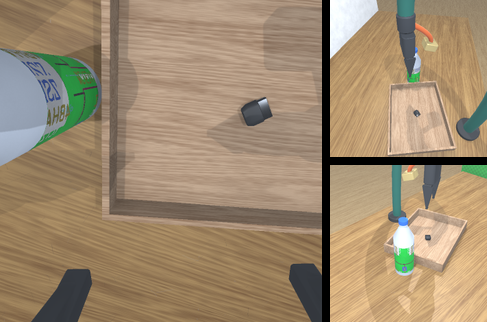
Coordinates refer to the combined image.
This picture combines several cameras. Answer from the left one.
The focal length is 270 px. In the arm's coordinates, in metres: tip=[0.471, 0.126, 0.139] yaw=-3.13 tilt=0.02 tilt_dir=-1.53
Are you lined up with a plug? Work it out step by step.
Plug: pixel (256, 111)
Going straight down, the gripper lands at: (179, 133)
Offset right in the image ≈ 0.082 m
Offset up in the image ≈ 0.024 m
Image right, in the arm's axes = (cos(yaw), sin(yaw)) = (cos(-3.13), sin(-3.13)) = (-1.000, -0.012)
Image up, in the arm's axes = (-sin(yaw), cos(yaw)) = (0.012, -1.000)
Move = offset right × image right + offset up × image up = 0.082 × (-1.000, -0.012) + 0.024 × (0.012, -1.000) = (-0.082, -0.025) m
New position = tip + move = (0.471, 0.126) + (-0.082, -0.025) = (0.389, 0.101) m
Length of the move = √((-0.082)² + (-0.025)²) = 0.086 m
Lined up (within 0.02 m)? 0.086 ≥ 0.02, so no
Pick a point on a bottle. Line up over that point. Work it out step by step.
Bottle: pixel (17, 101)
Going straight down, the gripper lands at: (179, 133)
Offset right in the image ≈ -0.086 m
Offset up in the image ≈ 0.055 m
Image right, in the arm's axes = (cos(yaw), sin(yaw)) = (cos(-3.13), sin(-3.13)) = (-1.000, -0.012)
Image up, in the arm's axes = (-sin(yaw), cos(yaw)) = (0.012, -1.000)
Move = offset right × image right + offset up × image up = -0.086 × (-1.000, -0.012) + 0.055 × (0.012, -1.000) = (0.087, -0.054) m
New position = tip + move = (0.471, 0.126) + (0.087, -0.054) = (0.558, 0.072) m
Length of the move = √(0.087² + (-0.054)²) = 0.102 m
Lined up to begin with (within 0.02 m)? 0.102 ≥ 0.02, so no
